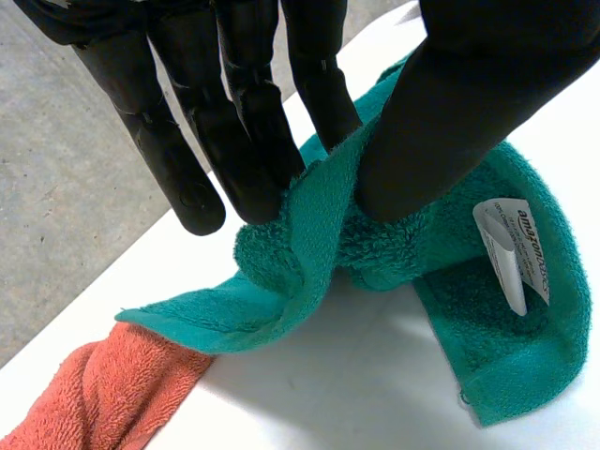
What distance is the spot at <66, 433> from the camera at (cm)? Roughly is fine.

Roughly 20 centimeters

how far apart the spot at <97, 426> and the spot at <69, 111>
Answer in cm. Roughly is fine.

Roughly 51 centimeters

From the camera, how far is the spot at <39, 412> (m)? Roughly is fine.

Roughly 0.21 meters

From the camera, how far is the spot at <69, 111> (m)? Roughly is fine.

Roughly 0.56 meters

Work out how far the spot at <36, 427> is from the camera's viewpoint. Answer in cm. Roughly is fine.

Roughly 20 centimeters

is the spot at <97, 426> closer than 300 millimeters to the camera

Yes

